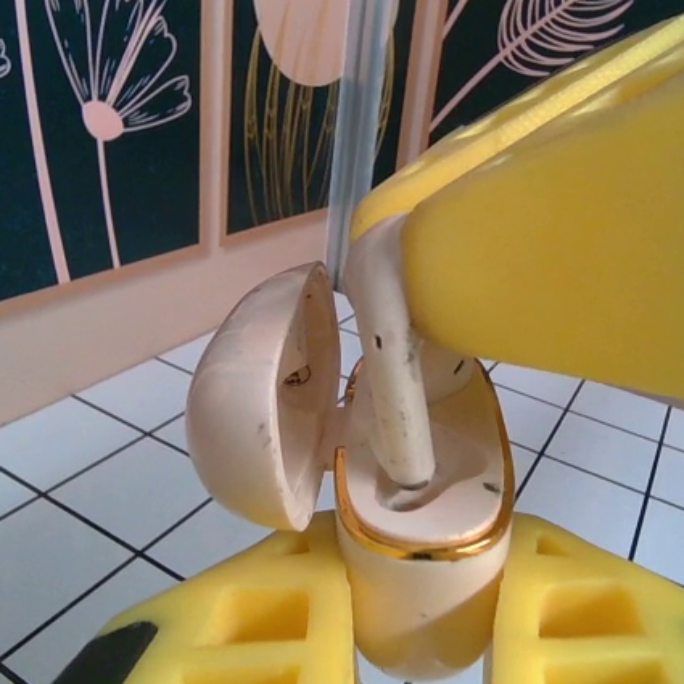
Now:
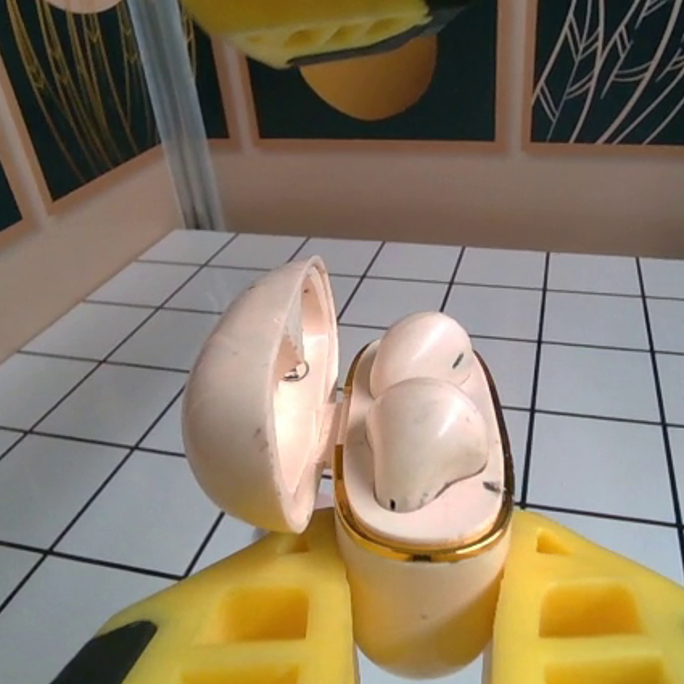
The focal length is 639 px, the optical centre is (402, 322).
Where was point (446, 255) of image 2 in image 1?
[564, 383]
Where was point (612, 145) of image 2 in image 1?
out of view
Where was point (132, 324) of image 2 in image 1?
hidden
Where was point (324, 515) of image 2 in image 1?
on the gripper
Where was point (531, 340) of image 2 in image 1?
[639, 490]
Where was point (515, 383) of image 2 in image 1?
[615, 532]
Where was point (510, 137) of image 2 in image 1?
hidden
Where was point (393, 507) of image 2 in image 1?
moved
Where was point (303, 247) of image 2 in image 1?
hidden
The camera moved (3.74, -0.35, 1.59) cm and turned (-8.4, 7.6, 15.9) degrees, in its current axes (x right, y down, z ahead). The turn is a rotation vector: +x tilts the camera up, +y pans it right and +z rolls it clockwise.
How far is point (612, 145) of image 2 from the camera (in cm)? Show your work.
Same point in image 1: out of view, so can't triangulate
Estimated depth ≈ 73.6 cm
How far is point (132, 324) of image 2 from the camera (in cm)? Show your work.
Same point in image 1: hidden, so can't triangulate
Estimated depth ≈ 65.5 cm
